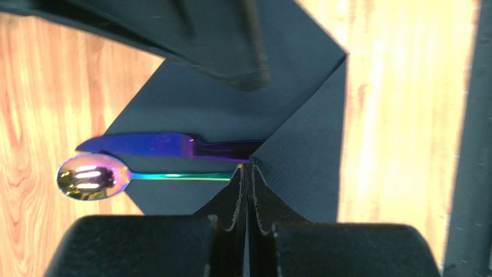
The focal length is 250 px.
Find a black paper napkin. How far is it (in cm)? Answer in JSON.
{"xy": [183, 103], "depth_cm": 19.0}
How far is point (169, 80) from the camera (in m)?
0.190
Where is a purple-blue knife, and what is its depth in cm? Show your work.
Position in the image: (152, 144)
Opposite edges: (169, 156), (170, 132)
Size in pixels = √((170 - 169)² + (156 - 132)²) = 24 px
Actual size ≈ 1.9 cm
Distance = focal length × actual size / size in pixels = 250 × 1.9 / 24 = 19.8 cm
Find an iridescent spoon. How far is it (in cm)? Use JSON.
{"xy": [94, 176], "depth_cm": 20.4}
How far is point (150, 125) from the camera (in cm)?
19.9
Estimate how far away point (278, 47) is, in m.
0.169
